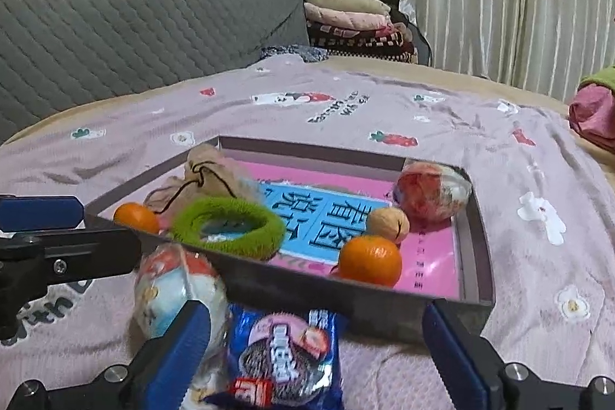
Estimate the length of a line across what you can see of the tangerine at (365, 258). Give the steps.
True size: about 3.8 cm
Endpoints: (339, 253), (402, 265)
Size in the image = sqrt((402 - 339)^2 + (265 - 253)^2) = 64 px
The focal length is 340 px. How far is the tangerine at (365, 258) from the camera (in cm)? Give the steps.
Distance from the camera = focal length * true size / size in the image = 340 * 3.8 / 64 = 20.2 cm
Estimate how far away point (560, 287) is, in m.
0.219
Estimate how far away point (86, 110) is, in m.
0.623
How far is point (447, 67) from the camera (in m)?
2.455
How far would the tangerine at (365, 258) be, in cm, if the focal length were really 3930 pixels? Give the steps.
Distance from the camera = focal length * true size / size in the image = 3930 * 3.8 / 64 = 233.3 cm
